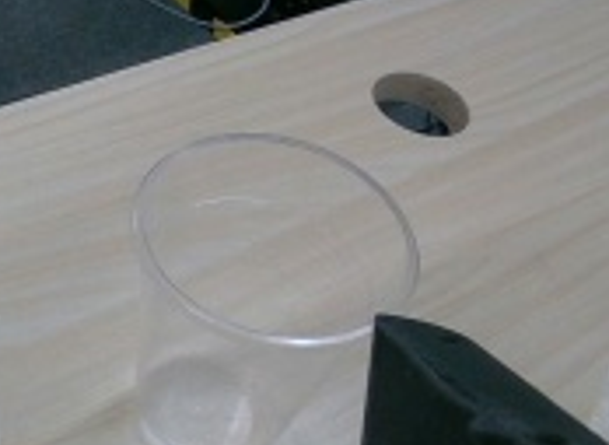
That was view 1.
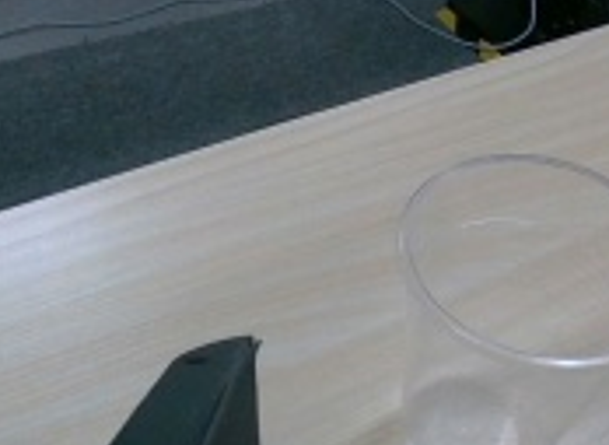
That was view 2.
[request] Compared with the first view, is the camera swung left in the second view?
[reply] yes
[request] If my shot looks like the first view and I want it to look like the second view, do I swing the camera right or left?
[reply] left
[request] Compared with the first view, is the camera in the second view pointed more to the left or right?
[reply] left
